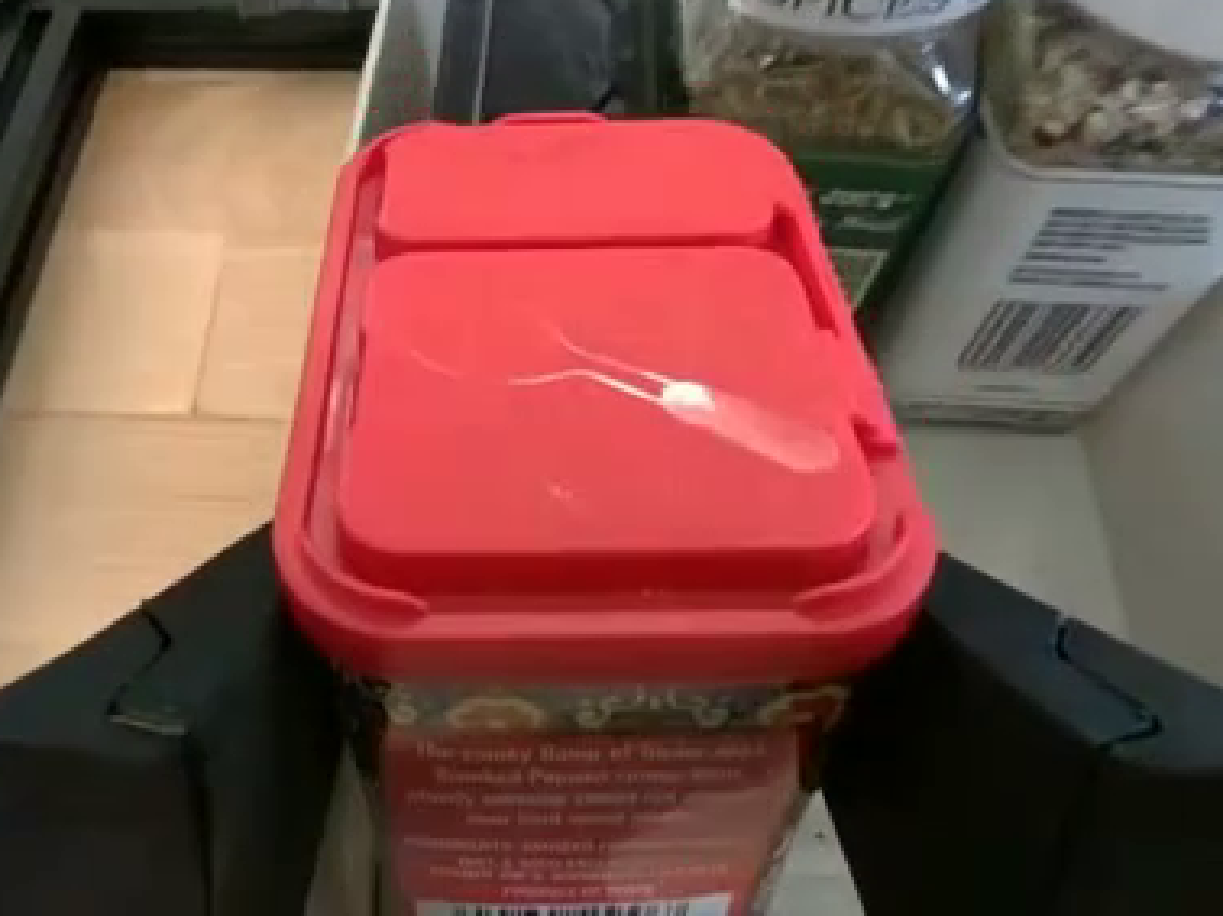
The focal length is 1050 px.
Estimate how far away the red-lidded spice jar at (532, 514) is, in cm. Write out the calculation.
Physical span ≈ 4.6 cm
Edges: (276, 514), (926, 514)
Apparent span = 926 - 276 = 650 px
Distance from the camera = focal length × physical span / apparent span = 1050 × 4.6 / 650 = 7.4 cm
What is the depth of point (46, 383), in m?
0.22
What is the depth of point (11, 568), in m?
0.20
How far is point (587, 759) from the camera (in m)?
0.08
